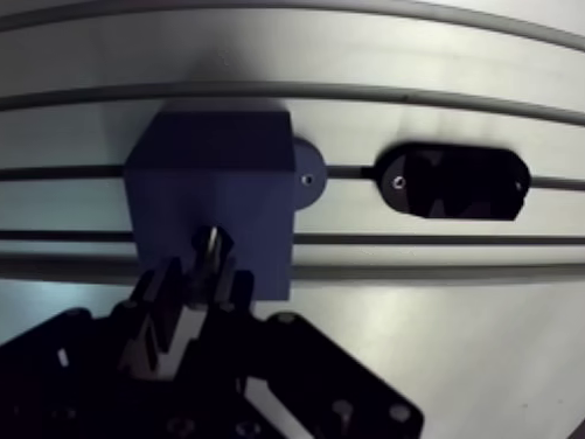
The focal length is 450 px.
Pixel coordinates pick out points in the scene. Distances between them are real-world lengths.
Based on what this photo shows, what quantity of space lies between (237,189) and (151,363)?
0.084 meters

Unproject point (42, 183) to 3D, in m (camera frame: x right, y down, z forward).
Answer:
(-0.162, -0.024, 0.259)

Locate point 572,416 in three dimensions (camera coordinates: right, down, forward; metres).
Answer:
(0.366, 0.251, 0.455)

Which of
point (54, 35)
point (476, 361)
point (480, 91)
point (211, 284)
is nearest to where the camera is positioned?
point (211, 284)

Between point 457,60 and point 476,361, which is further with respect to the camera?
point 476,361

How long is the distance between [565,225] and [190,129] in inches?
10.84

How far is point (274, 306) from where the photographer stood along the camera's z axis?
31.2 cm

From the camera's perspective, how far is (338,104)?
0.241m

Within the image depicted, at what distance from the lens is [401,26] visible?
0.710 feet

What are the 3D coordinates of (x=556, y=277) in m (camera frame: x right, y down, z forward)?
(0.214, 0.045, 0.314)

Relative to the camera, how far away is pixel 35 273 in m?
0.291

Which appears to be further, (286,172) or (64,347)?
(286,172)

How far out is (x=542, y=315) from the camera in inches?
13.18

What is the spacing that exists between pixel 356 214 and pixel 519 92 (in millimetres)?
129

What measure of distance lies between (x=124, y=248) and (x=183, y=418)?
9.14 inches

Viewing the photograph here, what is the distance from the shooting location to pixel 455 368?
0.367 metres

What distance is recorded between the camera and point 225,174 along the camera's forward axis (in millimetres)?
185

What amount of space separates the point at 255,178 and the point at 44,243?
0.632ft

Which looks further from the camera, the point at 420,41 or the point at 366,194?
the point at 366,194

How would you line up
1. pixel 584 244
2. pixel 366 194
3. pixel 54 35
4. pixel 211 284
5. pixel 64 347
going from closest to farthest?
1. pixel 64 347
2. pixel 211 284
3. pixel 54 35
4. pixel 366 194
5. pixel 584 244

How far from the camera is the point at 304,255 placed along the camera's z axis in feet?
0.987

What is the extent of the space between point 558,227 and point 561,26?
5.99 inches

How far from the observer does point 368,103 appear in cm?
24.1
